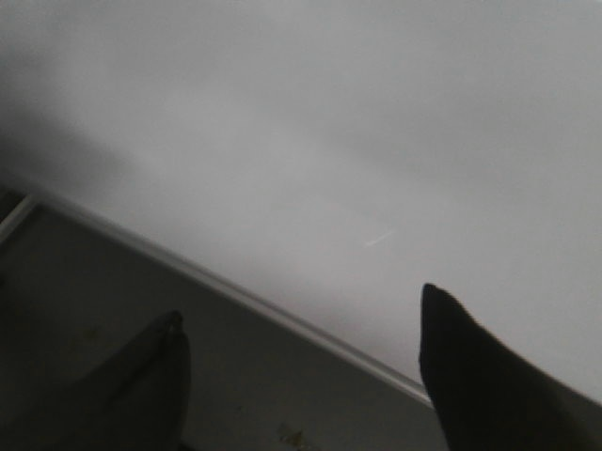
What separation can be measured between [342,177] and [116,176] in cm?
22.5

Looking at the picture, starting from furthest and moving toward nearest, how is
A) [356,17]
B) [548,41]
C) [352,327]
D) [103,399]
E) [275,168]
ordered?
[352,327]
[275,168]
[356,17]
[548,41]
[103,399]

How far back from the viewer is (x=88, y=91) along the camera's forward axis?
0.407 m

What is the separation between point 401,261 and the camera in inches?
13.89

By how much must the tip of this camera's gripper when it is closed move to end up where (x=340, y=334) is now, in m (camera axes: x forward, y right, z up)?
(0.286, 0.034, -0.073)

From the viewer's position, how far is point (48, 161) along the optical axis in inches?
18.33

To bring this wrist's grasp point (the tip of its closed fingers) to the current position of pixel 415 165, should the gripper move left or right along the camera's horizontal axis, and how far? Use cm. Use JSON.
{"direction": "right", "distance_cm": 7.8}

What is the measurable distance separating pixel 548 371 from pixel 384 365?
123mm

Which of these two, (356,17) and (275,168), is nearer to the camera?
(356,17)

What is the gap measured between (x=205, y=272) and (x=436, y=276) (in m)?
0.216

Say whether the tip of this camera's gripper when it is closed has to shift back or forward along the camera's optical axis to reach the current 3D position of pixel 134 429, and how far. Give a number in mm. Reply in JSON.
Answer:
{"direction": "back", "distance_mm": 35}

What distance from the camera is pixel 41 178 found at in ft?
1.583

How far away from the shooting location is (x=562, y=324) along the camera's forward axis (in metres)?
0.321

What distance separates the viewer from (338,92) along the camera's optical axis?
0.321 meters

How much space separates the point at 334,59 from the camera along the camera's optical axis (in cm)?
31.3

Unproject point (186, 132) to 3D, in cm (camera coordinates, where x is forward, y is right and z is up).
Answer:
(38.6, -9.2, 6.8)

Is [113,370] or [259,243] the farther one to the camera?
[259,243]

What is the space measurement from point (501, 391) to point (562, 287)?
0.908 ft

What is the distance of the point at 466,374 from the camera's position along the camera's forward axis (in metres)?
0.089

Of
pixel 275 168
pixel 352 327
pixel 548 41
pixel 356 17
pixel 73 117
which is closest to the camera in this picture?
pixel 548 41

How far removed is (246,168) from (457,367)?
0.300 metres

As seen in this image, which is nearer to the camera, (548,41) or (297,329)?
(548,41)

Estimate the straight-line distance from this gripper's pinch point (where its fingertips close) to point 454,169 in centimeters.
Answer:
22.6

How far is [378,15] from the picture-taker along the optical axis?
0.956 ft

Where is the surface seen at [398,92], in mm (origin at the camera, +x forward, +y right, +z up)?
(305, 66, 80)

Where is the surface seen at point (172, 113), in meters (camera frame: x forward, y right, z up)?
(0.383, -0.103, 0.084)
